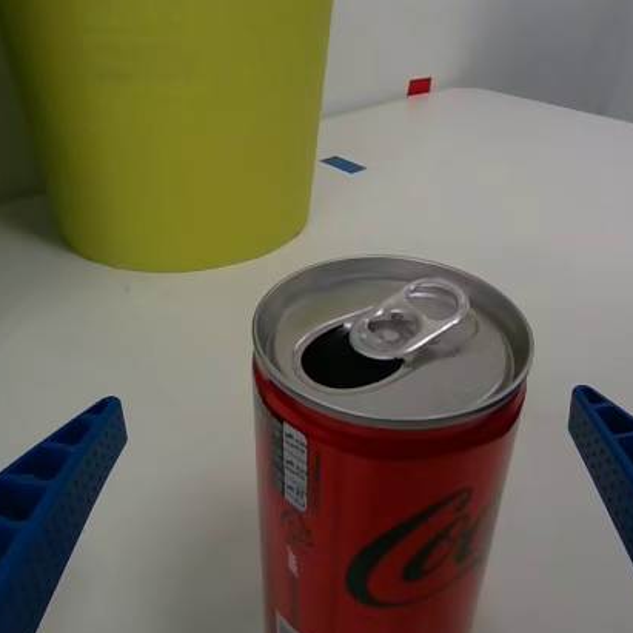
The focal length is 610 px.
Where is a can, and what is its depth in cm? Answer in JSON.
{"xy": [390, 498], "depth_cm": 9.9}
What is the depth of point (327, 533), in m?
0.107
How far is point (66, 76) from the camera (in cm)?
28.1
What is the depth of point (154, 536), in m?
0.186
